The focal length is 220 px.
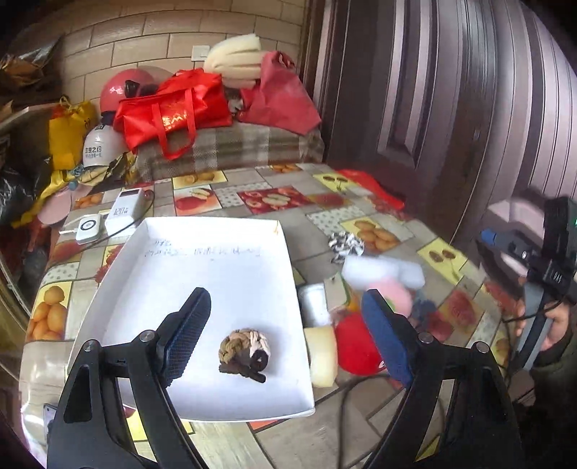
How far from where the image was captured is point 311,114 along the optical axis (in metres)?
0.727

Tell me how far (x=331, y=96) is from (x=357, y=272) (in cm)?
79.1

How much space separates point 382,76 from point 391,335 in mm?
1041

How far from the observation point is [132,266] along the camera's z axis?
0.295 metres

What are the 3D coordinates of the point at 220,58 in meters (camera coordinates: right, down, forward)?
(-0.230, -0.623, 0.571)

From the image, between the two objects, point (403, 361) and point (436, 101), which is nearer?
point (403, 361)

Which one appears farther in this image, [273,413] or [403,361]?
[273,413]

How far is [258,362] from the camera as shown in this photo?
0.207 meters

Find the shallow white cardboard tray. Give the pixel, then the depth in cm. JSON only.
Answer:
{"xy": [202, 252], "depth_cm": 36.2}

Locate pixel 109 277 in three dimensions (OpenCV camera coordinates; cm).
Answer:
(-24.9, 5.8, 23.6)

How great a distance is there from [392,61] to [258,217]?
0.875m

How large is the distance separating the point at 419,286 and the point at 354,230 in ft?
0.646

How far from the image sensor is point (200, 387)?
0.625 ft

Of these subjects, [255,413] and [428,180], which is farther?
[428,180]

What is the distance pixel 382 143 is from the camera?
841 mm

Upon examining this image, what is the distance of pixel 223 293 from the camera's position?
1.007 ft

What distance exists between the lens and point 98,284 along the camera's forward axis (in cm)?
26.7

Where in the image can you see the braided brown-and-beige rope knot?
(245, 352)

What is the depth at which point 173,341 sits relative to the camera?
6.8cm
